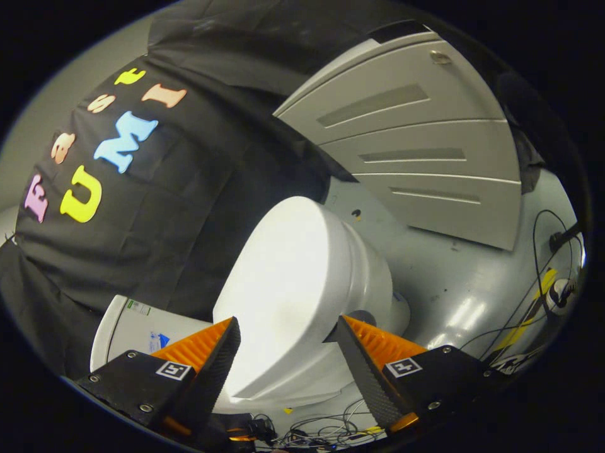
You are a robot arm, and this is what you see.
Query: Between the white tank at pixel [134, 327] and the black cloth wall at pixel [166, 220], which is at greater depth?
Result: the black cloth wall
